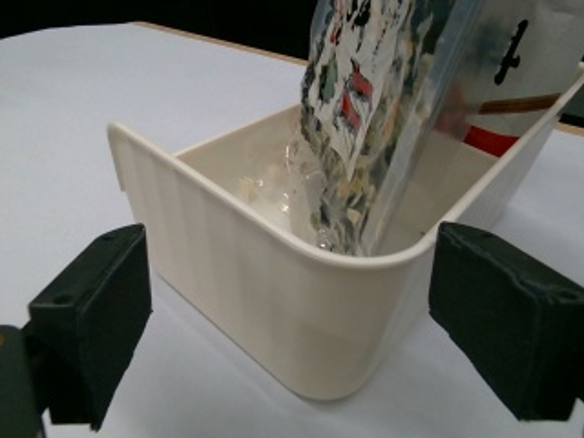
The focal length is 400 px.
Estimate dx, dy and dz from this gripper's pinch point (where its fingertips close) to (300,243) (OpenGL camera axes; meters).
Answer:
(0.004, 0.000, 0.002)

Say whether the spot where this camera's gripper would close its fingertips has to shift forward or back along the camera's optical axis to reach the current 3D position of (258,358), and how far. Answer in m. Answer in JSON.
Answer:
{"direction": "forward", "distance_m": 0.058}

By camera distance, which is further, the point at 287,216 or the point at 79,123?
the point at 79,123

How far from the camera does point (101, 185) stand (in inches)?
10.68

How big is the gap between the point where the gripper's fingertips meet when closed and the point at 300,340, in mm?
43

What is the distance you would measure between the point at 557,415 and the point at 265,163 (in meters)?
0.216

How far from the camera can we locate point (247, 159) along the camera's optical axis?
0.252m

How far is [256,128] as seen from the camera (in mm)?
247

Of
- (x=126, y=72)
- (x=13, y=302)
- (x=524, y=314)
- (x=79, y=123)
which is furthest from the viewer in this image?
(x=126, y=72)

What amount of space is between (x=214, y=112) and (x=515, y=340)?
348mm

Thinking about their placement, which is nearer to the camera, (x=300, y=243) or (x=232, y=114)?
(x=300, y=243)

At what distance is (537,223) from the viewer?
27.5 cm

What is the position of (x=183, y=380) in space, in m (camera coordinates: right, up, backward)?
(-0.046, -0.069, -0.165)

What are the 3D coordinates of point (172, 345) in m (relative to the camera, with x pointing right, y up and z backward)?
(-0.055, -0.058, -0.177)

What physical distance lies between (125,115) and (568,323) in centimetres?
37.4

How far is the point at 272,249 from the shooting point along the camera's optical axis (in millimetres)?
119

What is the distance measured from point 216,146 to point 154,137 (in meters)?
0.129

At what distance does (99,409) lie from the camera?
67 millimetres

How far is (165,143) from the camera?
12.75 inches

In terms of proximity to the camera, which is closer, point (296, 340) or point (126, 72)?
point (296, 340)

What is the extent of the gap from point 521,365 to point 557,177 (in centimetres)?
30.3

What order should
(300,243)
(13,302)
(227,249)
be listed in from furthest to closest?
(13,302)
(227,249)
(300,243)

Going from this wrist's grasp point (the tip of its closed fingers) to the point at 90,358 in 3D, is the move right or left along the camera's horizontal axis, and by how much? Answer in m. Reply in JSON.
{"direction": "left", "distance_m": 0.032}

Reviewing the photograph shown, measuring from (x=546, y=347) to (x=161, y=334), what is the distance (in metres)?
0.156

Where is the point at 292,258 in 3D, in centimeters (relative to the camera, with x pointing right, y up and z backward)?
(0.0, -1.1, -11.4)

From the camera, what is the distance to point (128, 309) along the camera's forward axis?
0.081 m

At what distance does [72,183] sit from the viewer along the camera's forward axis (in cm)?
27.0
